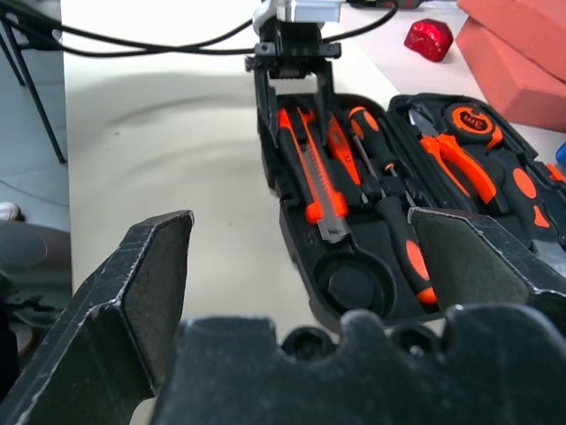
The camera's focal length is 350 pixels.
please estimate depth for the spot at pixel (528, 215)
[A] 1.08m [B] 0.16m [C] 0.57m [D] 0.30m
-> D
Could you tell me how far apart the spot at pixel (346, 181) and the spot at pixel (528, 215) really are?
[A] 0.16m [B] 0.09m
-> A
please estimate depth for the spot at pixel (142, 223)
[A] 0.08m [B] 0.14m
-> A
